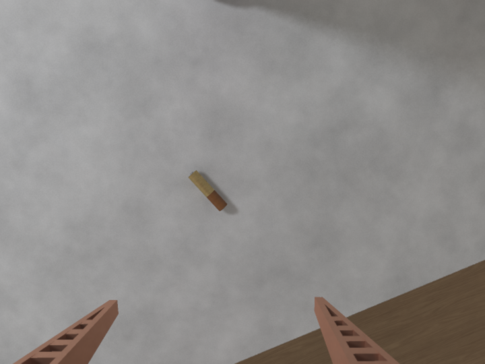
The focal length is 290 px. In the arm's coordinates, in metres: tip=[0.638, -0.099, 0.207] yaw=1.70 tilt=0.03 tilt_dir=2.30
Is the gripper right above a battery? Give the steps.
Battery: pixel (207, 190)
Going straight down, the gripper lands at: (226, 222)
Gap right in the picture ≈ -0.016 m
Gap up in the picture ≈ 0.035 m
Picture right, in the arm's axes = (cos(yaw), sin(yaw)) = (cos(1.70), sin(1.70)) = (-0.129, 0.992)
Picture up, in the arm's axes = (-sin(yaw), cos(yaw)) = (-0.992, -0.129)
Move = gap right × picture right + gap up × picture up = -0.016 × (-0.129, 0.992) + 0.035 × (-0.992, -0.129) = (-0.033, -0.020) m
Target = tip + move = (0.638, -0.099) + (-0.033, -0.020) = (0.605, -0.119) m
Length of the move = √((-0.033)² + (-0.020)²) = 0.039 m
Lined up (within 0.02 m)? 0.039 ≥ 0.02, so no
